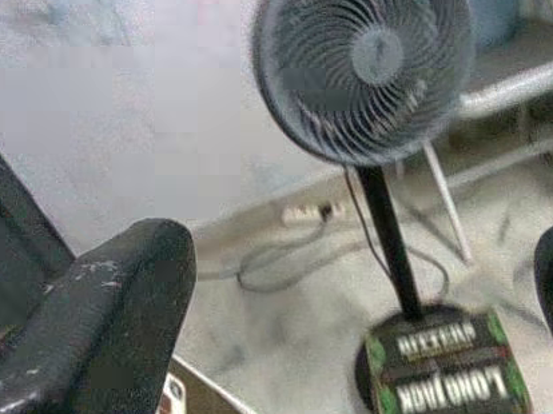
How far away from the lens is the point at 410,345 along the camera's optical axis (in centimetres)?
88.0

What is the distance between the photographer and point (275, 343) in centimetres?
117.4

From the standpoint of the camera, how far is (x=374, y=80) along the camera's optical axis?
60.8 cm

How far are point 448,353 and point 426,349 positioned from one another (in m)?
0.04

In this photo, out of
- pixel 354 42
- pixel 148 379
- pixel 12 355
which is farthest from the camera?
pixel 354 42

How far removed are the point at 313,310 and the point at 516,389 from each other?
517 mm

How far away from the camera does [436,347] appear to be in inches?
34.00

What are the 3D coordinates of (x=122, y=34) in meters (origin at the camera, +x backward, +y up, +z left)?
(-1.253, 0.384, 0.340)

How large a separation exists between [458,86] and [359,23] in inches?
5.68

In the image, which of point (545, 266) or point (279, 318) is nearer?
point (545, 266)

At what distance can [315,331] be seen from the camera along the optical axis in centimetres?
116.2

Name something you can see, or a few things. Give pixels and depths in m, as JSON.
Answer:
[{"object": "fan", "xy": [361, 43], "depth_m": 0.595}]

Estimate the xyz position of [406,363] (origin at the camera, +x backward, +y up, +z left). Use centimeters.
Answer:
(-85.9, -25.6, -21.2)

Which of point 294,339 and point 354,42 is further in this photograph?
point 294,339

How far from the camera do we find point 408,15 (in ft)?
1.96

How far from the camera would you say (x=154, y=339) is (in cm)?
8.3

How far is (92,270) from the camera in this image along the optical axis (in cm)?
7.4

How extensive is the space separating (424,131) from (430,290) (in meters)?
0.61
